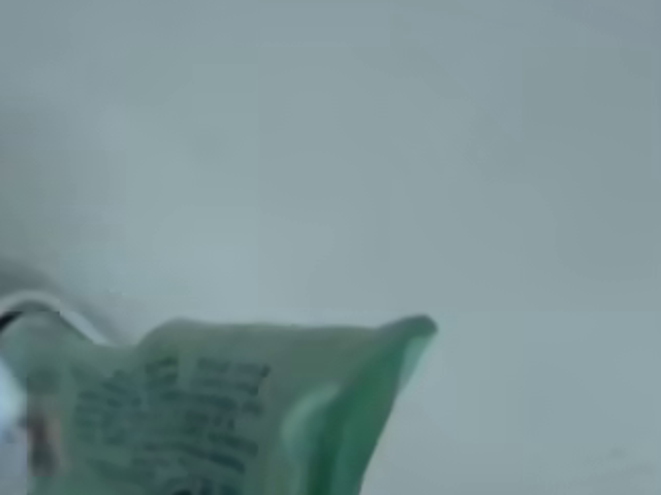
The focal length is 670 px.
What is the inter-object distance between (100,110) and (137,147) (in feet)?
0.070

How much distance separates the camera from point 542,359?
30.2cm

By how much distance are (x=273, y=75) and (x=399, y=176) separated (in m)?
0.061

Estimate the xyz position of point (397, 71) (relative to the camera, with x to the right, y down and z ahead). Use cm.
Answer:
(2.2, -6.1, 24.0)

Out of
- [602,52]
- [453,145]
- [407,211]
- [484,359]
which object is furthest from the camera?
[484,359]

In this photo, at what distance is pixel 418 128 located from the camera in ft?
0.824

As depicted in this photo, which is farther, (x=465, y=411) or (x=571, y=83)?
(x=465, y=411)

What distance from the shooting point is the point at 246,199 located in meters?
0.285

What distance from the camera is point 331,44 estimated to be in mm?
239

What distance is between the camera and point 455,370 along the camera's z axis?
317mm

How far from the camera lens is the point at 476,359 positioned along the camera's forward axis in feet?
1.018

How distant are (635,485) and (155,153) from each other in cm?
27.6

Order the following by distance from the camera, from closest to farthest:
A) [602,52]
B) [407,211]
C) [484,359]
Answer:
[602,52] → [407,211] → [484,359]

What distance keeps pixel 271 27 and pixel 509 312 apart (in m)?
0.151

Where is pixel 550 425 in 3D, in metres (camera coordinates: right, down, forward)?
(0.103, 0.085, 0.325)

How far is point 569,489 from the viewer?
0.350 metres

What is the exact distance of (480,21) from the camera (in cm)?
22.6

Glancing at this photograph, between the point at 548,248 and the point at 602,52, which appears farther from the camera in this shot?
the point at 548,248

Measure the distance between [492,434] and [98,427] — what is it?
26.3 cm

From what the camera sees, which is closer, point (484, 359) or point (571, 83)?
point (571, 83)

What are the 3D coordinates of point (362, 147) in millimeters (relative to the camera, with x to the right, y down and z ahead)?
(11, -38, 259)

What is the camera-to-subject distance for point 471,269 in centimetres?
28.2

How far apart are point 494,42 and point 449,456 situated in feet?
0.713
